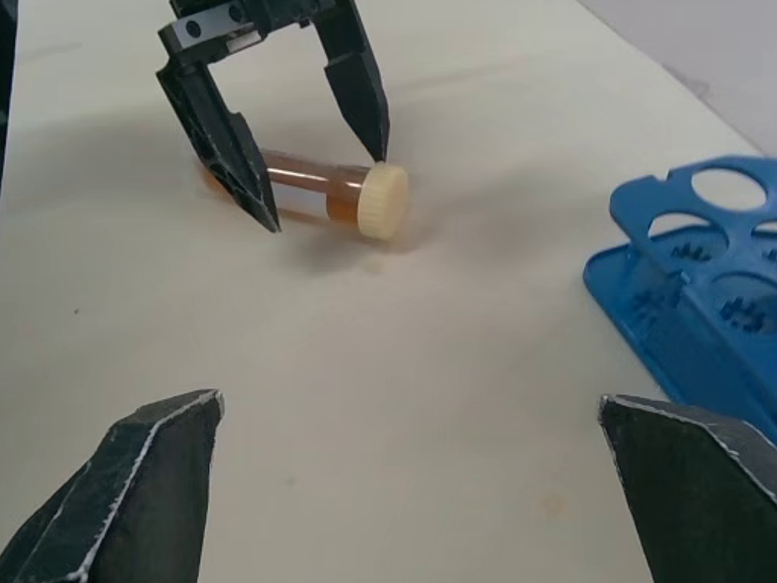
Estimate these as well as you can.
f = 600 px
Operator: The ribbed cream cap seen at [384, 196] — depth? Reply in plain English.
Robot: Maybe 26.3 centimeters.
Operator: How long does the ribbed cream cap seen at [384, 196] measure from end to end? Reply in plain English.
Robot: 3.4 centimeters end to end.
